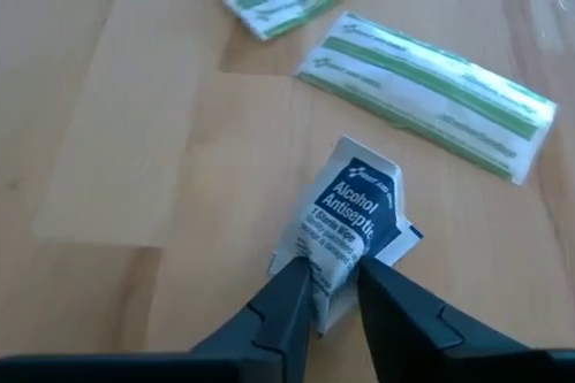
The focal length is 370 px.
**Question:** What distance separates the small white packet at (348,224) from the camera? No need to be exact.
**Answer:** 9 cm

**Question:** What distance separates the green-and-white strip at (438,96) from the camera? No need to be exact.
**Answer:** 13 cm

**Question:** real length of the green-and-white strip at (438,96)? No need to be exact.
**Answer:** 8 cm

